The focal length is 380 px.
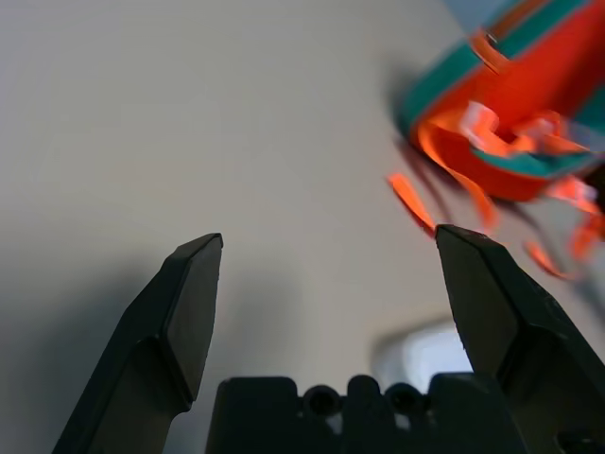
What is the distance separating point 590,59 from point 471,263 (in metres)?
0.32

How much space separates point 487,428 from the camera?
2.11 inches

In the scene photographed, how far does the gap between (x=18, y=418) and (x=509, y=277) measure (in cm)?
14.7

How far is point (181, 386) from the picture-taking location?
3.27 inches

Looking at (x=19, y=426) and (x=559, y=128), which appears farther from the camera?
(x=559, y=128)

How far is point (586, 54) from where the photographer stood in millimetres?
304

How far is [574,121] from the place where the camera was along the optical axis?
33.0 cm

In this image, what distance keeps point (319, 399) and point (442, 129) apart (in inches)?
12.91

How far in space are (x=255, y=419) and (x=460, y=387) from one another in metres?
0.03

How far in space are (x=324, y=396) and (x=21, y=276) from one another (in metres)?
0.13

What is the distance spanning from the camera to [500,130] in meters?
0.34

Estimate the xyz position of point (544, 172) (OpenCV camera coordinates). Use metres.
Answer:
(0.224, -0.052, 0.344)

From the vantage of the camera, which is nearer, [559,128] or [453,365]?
[453,365]

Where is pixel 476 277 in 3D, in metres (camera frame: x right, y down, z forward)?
(0.043, 0.012, 0.093)

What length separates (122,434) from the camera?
65mm

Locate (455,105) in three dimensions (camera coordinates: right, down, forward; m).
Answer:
(0.139, -0.113, 0.340)

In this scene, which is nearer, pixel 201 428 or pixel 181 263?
pixel 181 263

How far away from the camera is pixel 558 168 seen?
339 mm

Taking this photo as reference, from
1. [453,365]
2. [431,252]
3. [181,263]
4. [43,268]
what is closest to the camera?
[181,263]

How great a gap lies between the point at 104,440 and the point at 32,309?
95mm

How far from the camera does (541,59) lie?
309 millimetres

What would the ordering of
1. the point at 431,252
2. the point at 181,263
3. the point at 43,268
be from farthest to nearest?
the point at 431,252 → the point at 43,268 → the point at 181,263

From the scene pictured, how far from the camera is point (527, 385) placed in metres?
0.08
